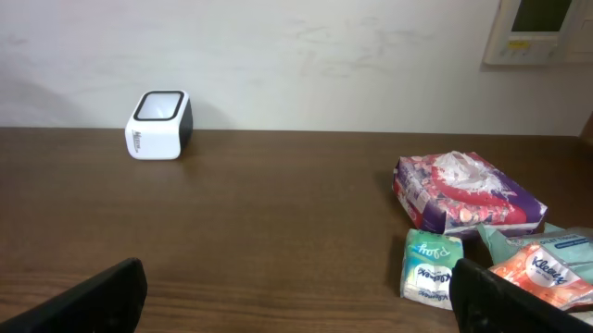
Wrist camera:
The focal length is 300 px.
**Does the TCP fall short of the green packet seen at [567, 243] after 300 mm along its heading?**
No

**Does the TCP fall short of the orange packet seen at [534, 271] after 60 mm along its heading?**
Yes

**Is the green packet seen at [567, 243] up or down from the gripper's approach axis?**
Down

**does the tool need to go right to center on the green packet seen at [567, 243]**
Yes

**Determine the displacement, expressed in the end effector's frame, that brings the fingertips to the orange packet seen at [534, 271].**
Right 0.198 m, then down 0.111 m, then forward 0.117 m

